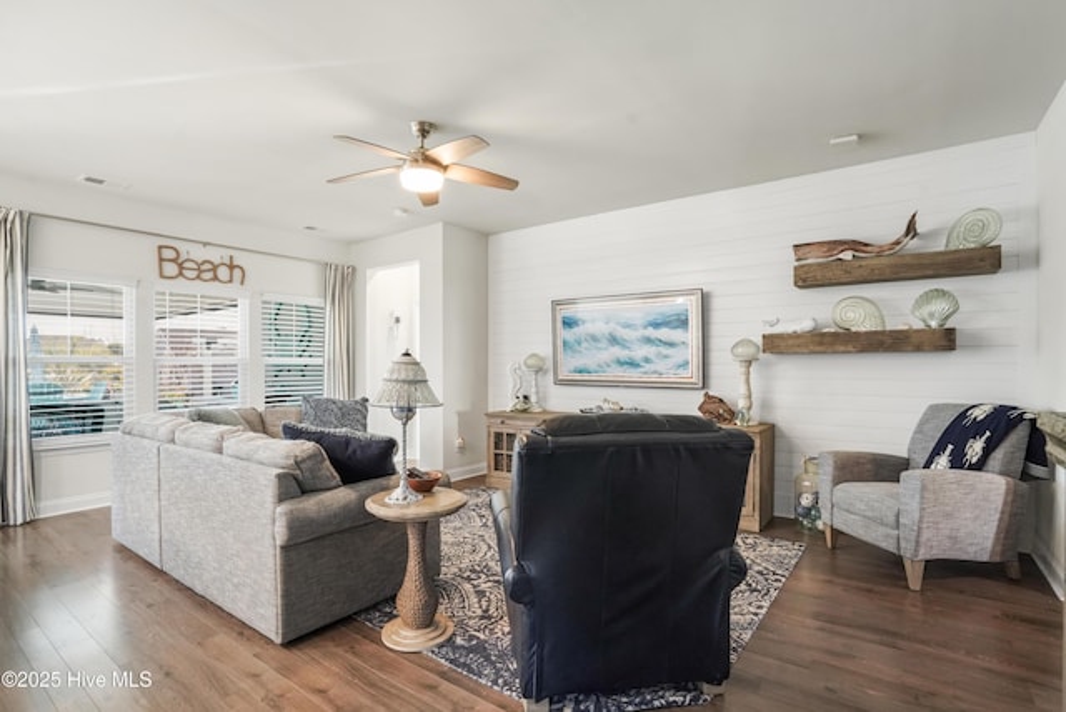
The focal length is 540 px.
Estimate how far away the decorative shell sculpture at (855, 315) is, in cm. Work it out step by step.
Edge pixels: (831, 316), (884, 316)
Physical span ≈ 37.9 cm
Span in the image = 884 − 831 = 53 px
Distance = focal length × physical span ÷ span in the image = 540 × 37.9 ÷ 53 = 386.2 cm
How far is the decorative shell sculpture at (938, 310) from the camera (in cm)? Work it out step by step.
Edge pixels: (911, 309), (959, 309)
Physical span ≈ 32.2 cm
Span in the image = 959 − 911 = 48 px
Distance = focal length × physical span ÷ span in the image = 540 × 32.2 ÷ 48 = 362.2 cm
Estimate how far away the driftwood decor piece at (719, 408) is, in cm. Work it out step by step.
Edge pixels: (699, 403), (736, 419)
Physical span ≈ 32.3 cm
Span in the image = √((736 − 699)² + (419 − 403)²) = 40 px
Distance = focal length × physical span ÷ span in the image = 540 × 32.3 ÷ 40 = 436.1 cm
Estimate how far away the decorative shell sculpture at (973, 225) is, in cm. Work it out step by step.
Edge pixels: (947, 231), (1003, 225)
Physical span ≈ 35.7 cm
Span in the image = √((1003 − 947)² + (231 − 225)²) = 56 px
Distance = focal length × physical span ÷ span in the image = 540 × 35.7 ÷ 56 = 344.2 cm
